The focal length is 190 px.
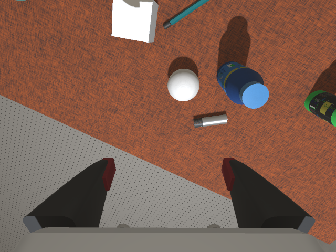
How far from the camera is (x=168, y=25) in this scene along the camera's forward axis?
324 mm

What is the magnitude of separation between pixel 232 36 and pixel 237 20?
0.025 metres

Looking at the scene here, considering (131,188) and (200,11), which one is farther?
(131,188)

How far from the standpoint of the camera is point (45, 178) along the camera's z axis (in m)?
1.650

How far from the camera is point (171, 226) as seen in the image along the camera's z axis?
176.2 cm

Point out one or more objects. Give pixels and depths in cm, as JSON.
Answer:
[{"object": "bottle", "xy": [242, 84], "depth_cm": 23.9}, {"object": "battery", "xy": [210, 120], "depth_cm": 37.8}, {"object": "pencil", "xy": [184, 13], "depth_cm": 31.4}, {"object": "ball", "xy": [183, 84], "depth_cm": 31.5}, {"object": "block", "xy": [134, 19], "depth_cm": 28.1}]

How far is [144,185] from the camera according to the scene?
1587mm

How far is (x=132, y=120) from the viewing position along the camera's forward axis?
41.2 centimetres

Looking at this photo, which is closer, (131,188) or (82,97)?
(82,97)

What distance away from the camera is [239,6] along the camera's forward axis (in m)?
0.311

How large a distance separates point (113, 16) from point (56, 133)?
4.641 feet

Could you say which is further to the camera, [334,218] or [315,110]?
[334,218]

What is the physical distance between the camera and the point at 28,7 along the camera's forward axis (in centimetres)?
33.8

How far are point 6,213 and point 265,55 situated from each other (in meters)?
2.542

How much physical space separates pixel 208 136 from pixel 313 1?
0.283 m

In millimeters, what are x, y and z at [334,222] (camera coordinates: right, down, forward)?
(416, 242, 480)

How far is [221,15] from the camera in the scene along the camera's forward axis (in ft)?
1.044

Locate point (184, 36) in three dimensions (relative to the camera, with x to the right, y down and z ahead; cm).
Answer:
(2.8, -15.7, 33.6)
